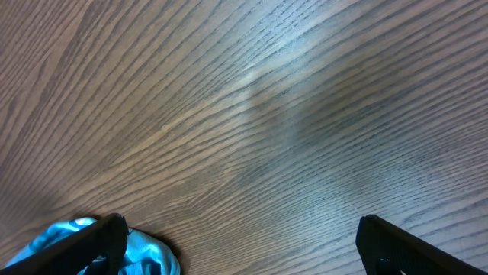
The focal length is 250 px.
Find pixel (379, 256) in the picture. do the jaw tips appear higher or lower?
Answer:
higher
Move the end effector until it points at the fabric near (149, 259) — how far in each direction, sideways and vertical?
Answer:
left by 102 millimeters, then down by 165 millimeters
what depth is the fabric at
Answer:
272 millimeters
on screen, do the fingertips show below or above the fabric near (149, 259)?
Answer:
above
